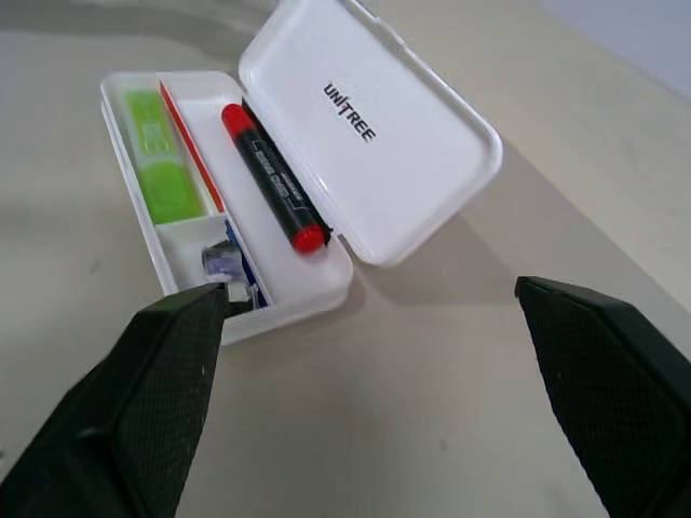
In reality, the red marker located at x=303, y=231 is 1.7 cm wide.
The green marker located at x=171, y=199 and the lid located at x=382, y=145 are 11.4 cm apart.
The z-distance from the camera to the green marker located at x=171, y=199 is 22.1 cm.
